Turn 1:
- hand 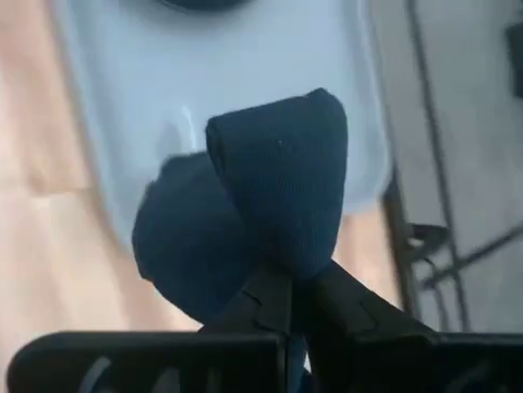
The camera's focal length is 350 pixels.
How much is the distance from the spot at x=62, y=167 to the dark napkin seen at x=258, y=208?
0.272 m

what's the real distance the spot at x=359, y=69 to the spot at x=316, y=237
0.426 m

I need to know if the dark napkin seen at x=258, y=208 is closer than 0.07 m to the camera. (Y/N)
N

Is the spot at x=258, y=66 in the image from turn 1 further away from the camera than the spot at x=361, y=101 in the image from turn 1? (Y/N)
N

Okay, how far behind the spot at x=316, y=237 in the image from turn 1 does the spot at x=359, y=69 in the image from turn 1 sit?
0.370 m

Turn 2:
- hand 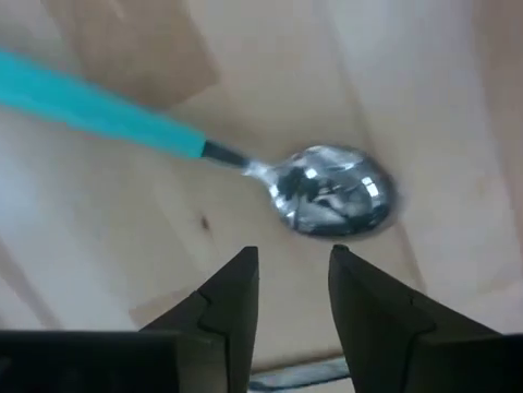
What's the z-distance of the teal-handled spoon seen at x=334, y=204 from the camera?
0.145 m

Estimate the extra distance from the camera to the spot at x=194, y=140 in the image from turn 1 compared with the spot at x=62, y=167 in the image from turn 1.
0.058 m

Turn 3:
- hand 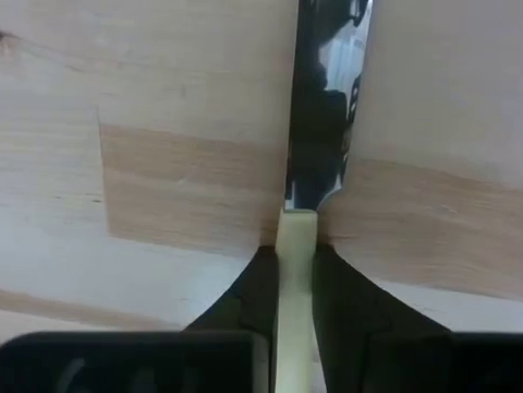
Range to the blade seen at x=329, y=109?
0.071 m

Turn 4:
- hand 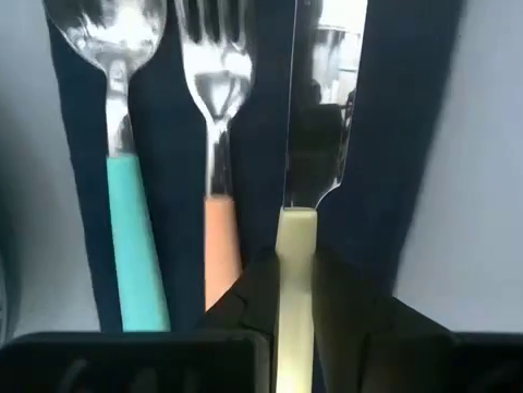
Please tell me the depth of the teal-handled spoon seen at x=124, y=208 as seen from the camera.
0.131 m

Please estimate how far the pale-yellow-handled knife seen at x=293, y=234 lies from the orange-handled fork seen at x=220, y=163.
0.041 m

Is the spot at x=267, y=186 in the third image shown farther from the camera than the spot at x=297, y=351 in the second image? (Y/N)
N

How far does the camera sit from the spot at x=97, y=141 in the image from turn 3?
0.082 m

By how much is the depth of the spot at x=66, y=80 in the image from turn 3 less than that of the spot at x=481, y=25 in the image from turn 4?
0.031 m

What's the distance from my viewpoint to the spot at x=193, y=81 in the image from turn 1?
0.361 m

